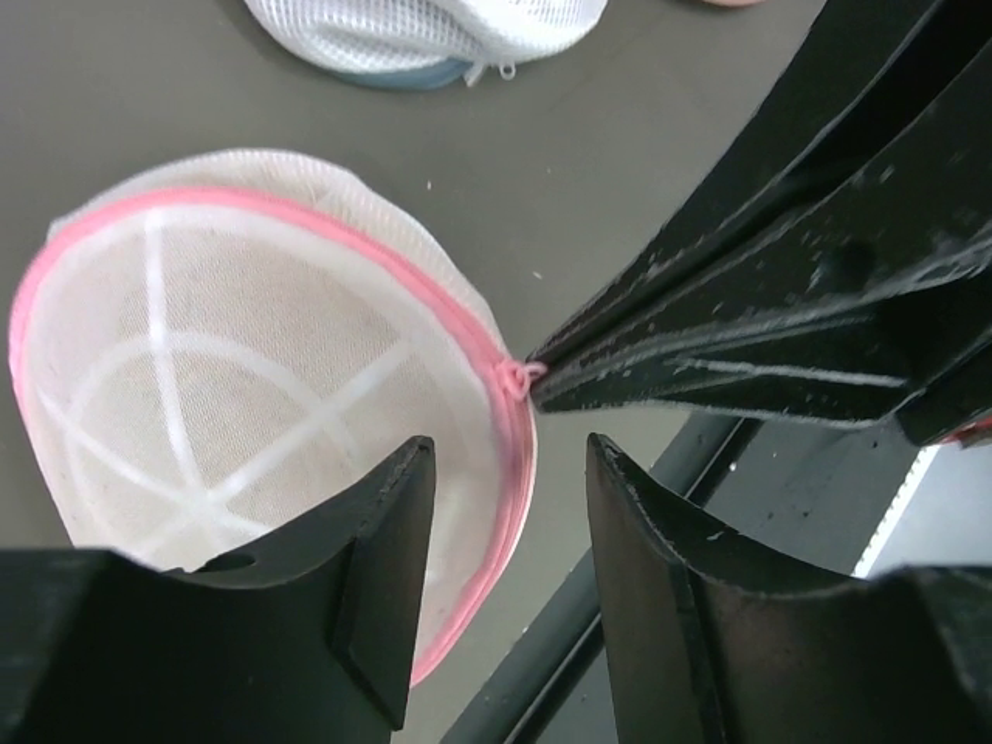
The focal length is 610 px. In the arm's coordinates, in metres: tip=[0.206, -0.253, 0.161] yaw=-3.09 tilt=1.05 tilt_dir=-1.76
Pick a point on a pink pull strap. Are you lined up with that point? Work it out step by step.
Pink pull strap: pixel (518, 375)
Where the gripper would land if lowered vertically: (507, 450)
Offset right in the picture ≈ -0.001 m
Offset up in the picture ≈ 0.017 m
Picture right, in the arm's axes = (cos(yaw), sin(yaw)) = (cos(-3.09), sin(-3.09)) = (-0.999, -0.052)
Picture up, in the arm's axes = (-sin(yaw), cos(yaw)) = (0.052, -0.999)
Move = offset right × picture right + offset up × picture up = -0.001 × (-0.999, -0.052) + 0.017 × (0.052, -0.999) = (0.002, -0.017) m
New position = tip + move = (0.206, -0.253) + (0.002, -0.017) = (0.208, -0.270) m
Length of the move = √(0.002² + (-0.017)²) = 0.017 m
Lined up (within 0.02 m)? 0.017 < 0.02, so yes
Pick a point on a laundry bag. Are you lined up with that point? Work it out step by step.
Laundry bag: pixel (239, 326)
Where the gripper would land if lowered vertically: (507, 450)
Offset right in the picture ≈ -0.064 m
Offset up in the picture ≈ 0.029 m
Picture right, in the arm's axes = (cos(yaw), sin(yaw)) = (cos(-3.09), sin(-3.09)) = (-0.999, -0.052)
Picture up, in the arm's axes = (-sin(yaw), cos(yaw)) = (0.052, -0.999)
Move = offset right × picture right + offset up × picture up = -0.064 × (-0.999, -0.052) + 0.029 × (0.052, -0.999) = (0.065, -0.026) m
New position = tip + move = (0.206, -0.253) + (0.065, -0.026) = (0.271, -0.279) m
Length of the move = √(0.065² + (-0.026)²) = 0.070 m
Lined up (within 0.02 m)? 0.070 ≥ 0.02, so no
